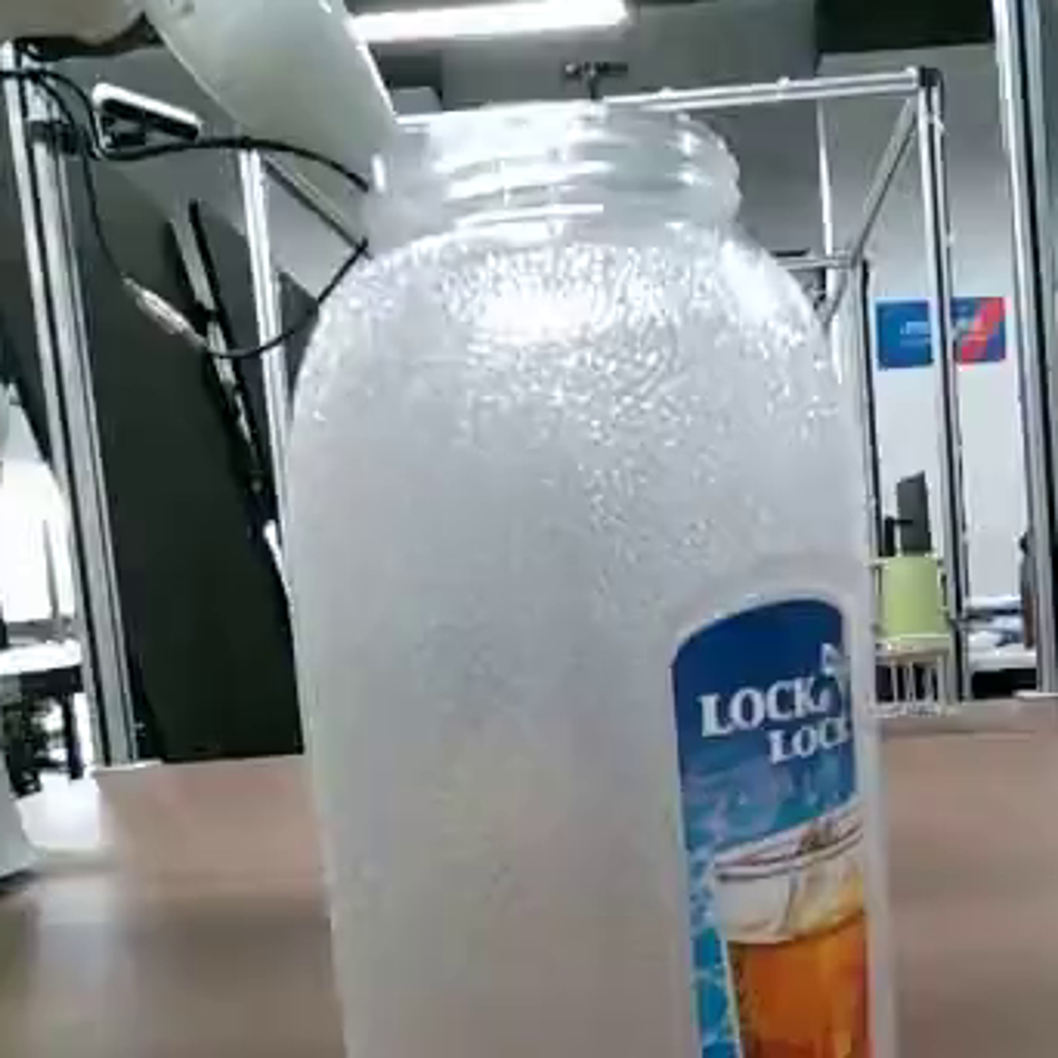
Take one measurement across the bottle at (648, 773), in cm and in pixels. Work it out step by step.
Actual size ≈ 8.1 cm
Endpoints: (318, 793), (877, 760)
Apparent size = √((877 − 318)² + (793 − 760)²) = 560 px
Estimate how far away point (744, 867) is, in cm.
15.9
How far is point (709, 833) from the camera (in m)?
0.157
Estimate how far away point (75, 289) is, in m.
1.355
